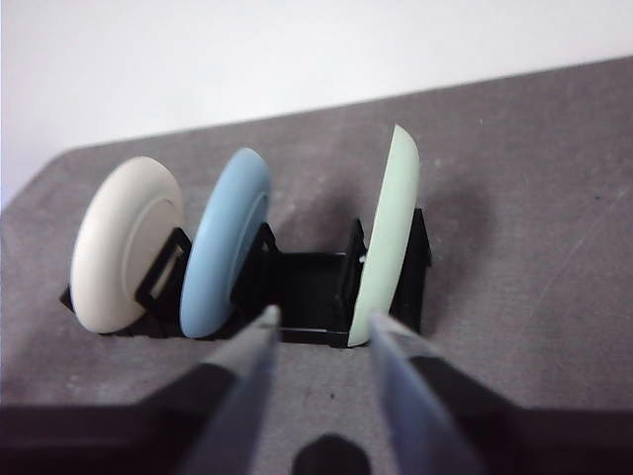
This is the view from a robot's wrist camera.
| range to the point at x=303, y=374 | 0.44m |
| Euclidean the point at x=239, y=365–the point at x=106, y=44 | 0.89m |
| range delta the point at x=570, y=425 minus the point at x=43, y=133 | -0.95m |
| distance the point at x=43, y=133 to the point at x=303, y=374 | 0.90m |
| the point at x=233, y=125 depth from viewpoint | 0.87m |
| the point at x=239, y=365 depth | 0.09m |
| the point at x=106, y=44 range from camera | 0.81m |
